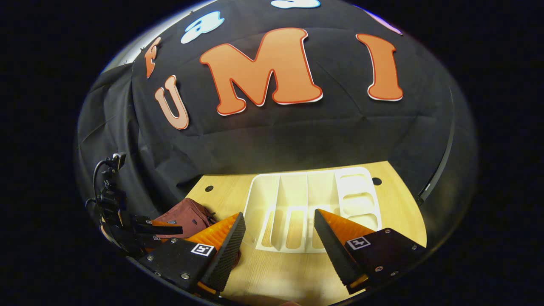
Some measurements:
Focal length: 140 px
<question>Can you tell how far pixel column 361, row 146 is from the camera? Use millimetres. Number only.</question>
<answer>408</answer>
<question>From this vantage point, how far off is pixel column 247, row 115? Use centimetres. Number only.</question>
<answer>41.6</answer>
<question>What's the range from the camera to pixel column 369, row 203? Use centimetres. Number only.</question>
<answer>23.8</answer>
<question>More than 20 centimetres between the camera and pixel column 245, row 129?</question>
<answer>yep</answer>
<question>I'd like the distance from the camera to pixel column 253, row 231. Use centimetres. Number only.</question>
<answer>34.3</answer>
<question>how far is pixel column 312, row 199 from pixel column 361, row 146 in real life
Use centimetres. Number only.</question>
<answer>27.4</answer>
